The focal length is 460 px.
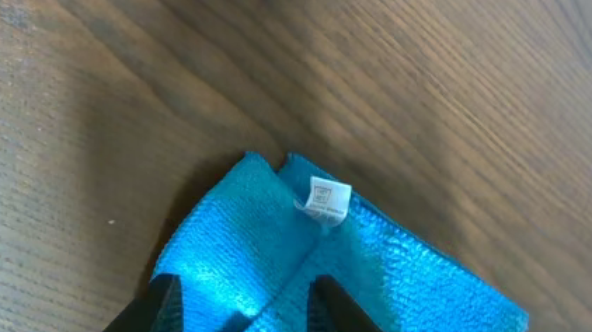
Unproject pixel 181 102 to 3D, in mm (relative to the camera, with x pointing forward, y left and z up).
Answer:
(197, 51, 28)

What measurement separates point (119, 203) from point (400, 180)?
163 millimetres

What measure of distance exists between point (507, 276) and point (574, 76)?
0.164 meters

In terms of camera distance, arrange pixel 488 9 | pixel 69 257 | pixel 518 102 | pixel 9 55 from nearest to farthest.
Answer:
pixel 9 55
pixel 69 257
pixel 488 9
pixel 518 102

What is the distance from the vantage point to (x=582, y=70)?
14.92 inches

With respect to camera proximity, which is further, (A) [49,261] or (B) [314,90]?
(B) [314,90]

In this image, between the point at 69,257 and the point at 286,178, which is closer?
the point at 69,257

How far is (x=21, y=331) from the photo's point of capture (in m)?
0.170

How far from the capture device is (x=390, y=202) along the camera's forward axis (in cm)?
27.5

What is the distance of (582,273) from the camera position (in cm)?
40.3

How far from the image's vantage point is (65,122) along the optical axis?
0.171 m

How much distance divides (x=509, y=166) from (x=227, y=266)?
9.06 inches

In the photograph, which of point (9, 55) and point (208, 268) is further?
point (208, 268)

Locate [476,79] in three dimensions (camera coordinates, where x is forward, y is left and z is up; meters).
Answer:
(0.308, -0.116, 0.057)

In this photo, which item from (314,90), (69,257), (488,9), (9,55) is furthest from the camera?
(488,9)

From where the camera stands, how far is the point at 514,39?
0.327 m

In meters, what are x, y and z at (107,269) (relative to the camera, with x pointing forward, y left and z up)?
(0.186, 0.079, -0.044)

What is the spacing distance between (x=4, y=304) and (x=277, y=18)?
0.171 meters

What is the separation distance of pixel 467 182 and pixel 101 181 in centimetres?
23.2

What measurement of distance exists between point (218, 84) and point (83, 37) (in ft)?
0.204

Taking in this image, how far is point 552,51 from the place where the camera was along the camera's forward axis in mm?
354

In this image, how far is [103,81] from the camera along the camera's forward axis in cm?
17.7

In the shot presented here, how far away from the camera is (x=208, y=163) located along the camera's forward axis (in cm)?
20.8
